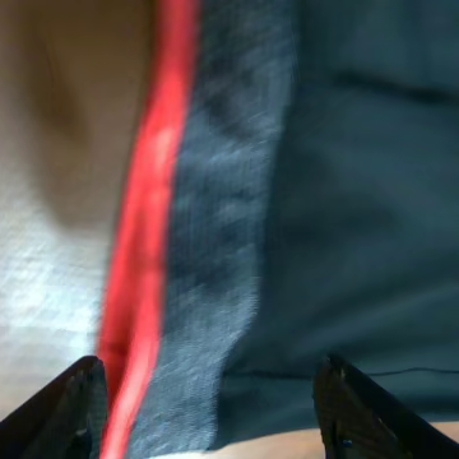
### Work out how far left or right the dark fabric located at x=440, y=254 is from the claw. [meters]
Right 0.113 metres

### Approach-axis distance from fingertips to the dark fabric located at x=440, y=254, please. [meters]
0.107 metres

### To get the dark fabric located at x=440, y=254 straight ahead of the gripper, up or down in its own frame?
Down

